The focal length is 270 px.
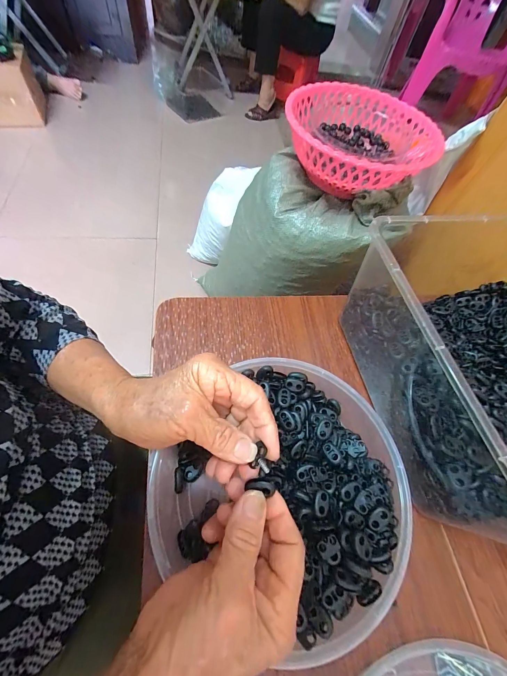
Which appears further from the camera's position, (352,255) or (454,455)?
(352,255)

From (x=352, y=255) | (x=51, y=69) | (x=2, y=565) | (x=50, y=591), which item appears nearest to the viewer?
(x=2, y=565)

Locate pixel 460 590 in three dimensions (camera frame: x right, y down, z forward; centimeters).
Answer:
(19.4, 23.7, 25.7)

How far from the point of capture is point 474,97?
1.88m

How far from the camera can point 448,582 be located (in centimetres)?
25.9

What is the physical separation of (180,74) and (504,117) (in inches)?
84.89

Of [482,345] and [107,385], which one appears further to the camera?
[482,345]

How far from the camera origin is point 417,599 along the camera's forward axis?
24.8 centimetres

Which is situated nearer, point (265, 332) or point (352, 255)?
point (265, 332)

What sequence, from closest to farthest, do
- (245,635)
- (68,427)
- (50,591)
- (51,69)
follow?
(245,635) < (50,591) < (68,427) < (51,69)

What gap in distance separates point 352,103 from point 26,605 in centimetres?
92.0

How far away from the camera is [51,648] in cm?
23.9

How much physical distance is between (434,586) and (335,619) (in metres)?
0.12

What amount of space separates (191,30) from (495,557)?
2601 millimetres

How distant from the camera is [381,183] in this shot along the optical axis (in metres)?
0.50

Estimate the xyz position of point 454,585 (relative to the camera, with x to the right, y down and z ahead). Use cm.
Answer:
(18.9, 23.3, 25.8)

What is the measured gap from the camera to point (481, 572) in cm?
26.2

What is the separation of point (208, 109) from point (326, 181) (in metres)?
1.67

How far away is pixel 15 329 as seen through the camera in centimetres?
25.2

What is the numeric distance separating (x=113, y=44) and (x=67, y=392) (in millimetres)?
2552

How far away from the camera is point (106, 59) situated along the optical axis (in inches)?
72.05

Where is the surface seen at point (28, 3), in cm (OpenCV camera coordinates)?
(-114.3, -169.8, 139.1)

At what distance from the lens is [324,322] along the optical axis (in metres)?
0.39
